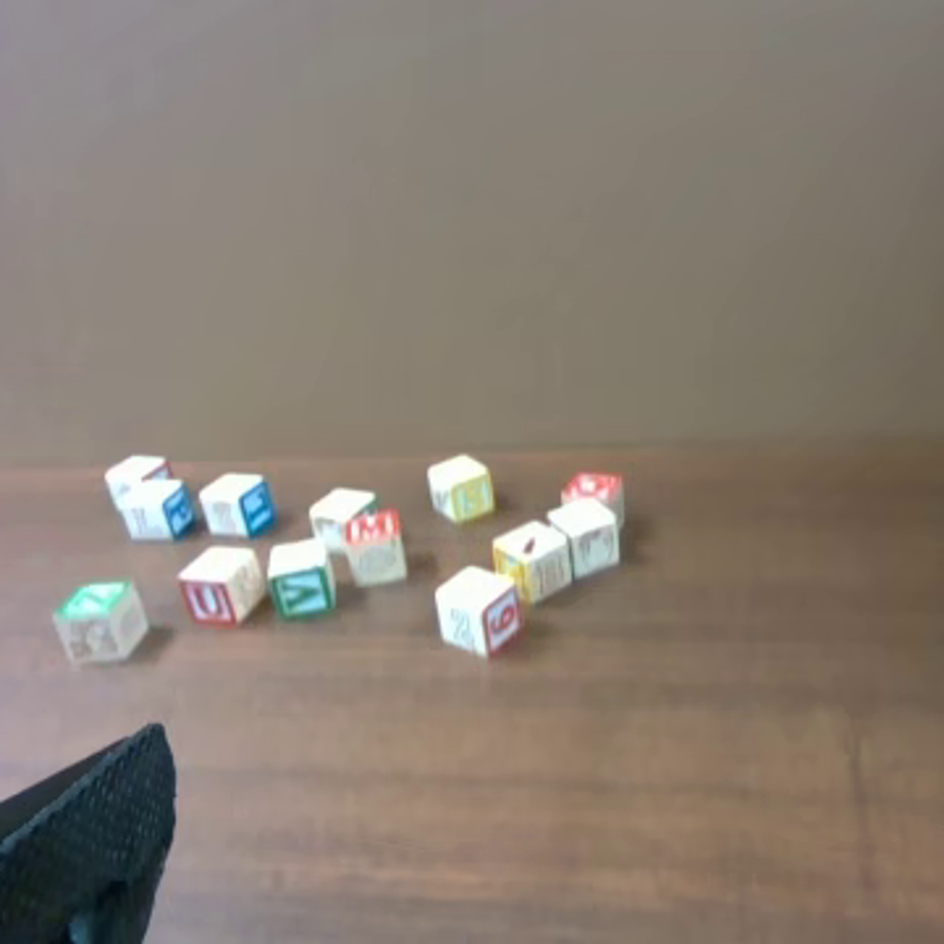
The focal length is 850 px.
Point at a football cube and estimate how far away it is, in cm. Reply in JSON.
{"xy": [221, 586], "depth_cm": 45.5}
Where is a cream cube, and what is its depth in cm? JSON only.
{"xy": [478, 607], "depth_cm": 41.2}
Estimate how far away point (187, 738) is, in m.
0.385
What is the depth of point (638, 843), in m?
0.314
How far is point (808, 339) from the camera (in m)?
0.596
